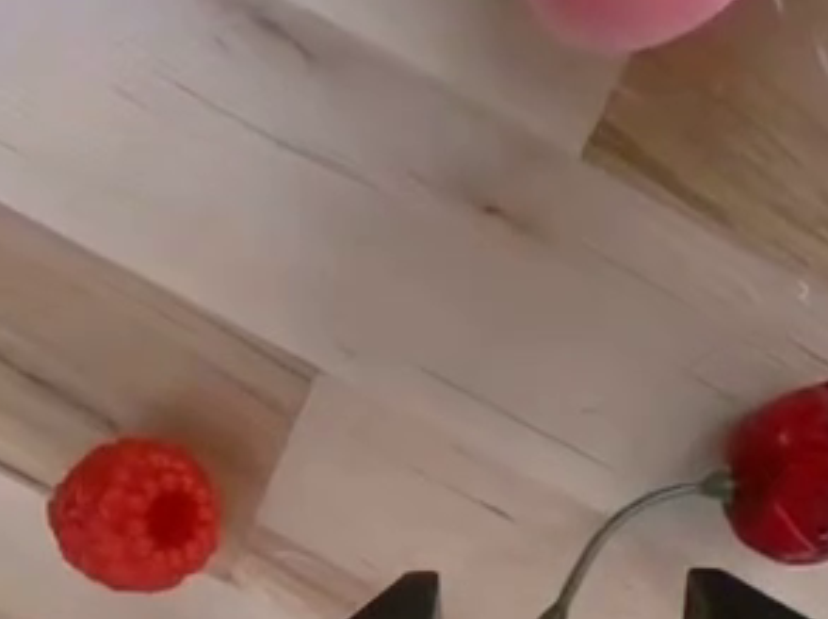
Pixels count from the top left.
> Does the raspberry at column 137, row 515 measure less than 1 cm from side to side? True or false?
False
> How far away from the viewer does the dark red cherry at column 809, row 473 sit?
Approx. 11.8 cm
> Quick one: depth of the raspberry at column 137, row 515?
Approx. 12.9 cm
